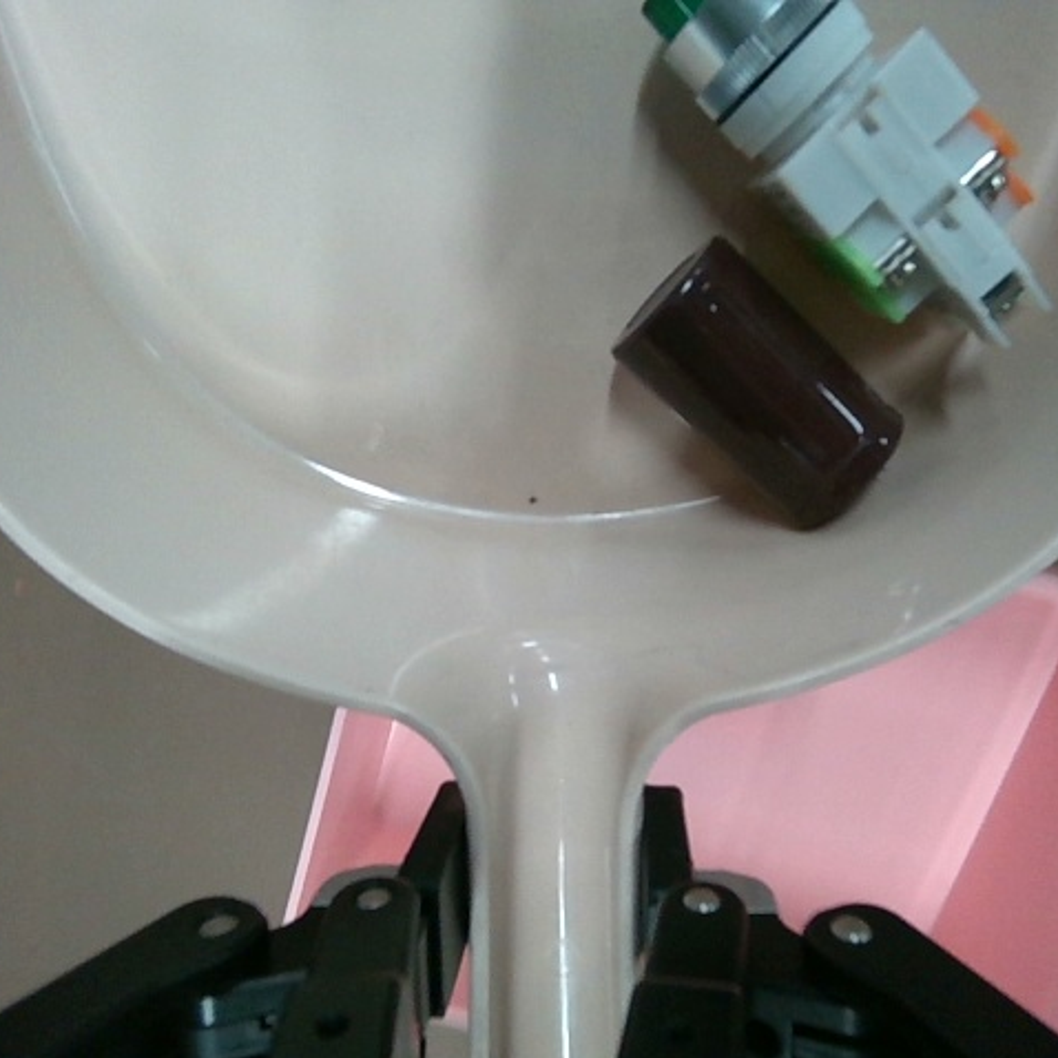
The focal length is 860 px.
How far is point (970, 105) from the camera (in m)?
0.154
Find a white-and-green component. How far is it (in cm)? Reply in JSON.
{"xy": [859, 138], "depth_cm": 15.6}
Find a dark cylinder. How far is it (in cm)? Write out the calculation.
Position in the image: (758, 412)
Endpoints: (657, 287), (870, 481)
Size in pixels = √((870 - 657)² + (481 - 287)²) = 288 px
Physical size ≈ 5.7 cm
Distance from the camera = focal length × physical size / size in pixels = 860 × 5.7 / 288 = 17.0 cm
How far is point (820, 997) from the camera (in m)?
0.105
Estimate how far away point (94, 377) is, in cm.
15.9
